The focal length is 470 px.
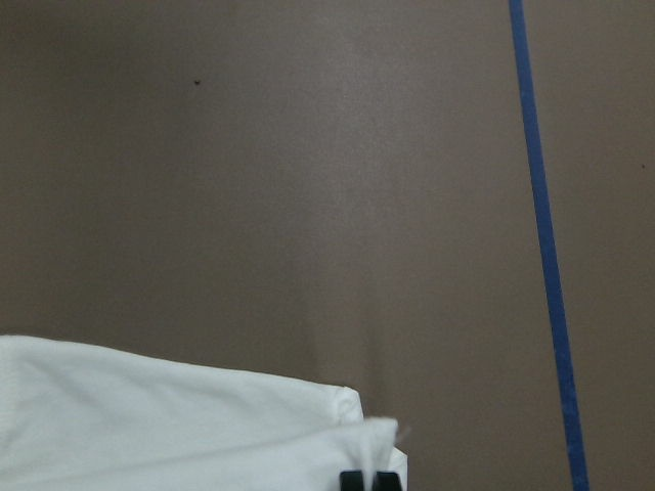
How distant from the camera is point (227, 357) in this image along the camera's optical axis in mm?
260

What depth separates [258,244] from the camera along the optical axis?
0.276 m

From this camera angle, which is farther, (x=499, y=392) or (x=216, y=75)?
(x=216, y=75)

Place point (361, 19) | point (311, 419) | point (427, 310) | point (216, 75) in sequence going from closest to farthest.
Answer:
point (311, 419) < point (427, 310) < point (216, 75) < point (361, 19)

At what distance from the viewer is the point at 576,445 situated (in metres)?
0.269

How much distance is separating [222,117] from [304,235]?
0.090 meters

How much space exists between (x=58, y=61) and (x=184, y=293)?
0.539ft

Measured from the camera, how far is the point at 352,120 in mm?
300

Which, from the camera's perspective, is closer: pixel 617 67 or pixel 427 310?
pixel 427 310

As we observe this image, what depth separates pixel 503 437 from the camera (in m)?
0.266

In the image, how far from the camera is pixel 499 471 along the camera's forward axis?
26.1cm

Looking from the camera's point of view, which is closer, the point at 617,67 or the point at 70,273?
the point at 70,273

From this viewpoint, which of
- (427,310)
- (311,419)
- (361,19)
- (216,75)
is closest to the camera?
(311,419)

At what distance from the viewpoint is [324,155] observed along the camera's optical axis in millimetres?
293

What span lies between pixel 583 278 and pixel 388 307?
0.125m

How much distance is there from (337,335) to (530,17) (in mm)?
260

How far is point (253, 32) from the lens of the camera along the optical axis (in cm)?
30.7

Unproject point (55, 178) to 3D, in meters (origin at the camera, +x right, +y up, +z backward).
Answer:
(-0.157, 0.038, -0.272)

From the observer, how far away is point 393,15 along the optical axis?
0.322 m

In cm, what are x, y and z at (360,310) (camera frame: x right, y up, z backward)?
(1.8, -3.8, -27.3)

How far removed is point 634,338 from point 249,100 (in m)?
0.278

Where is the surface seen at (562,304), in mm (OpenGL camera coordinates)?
(142, -37, -287)
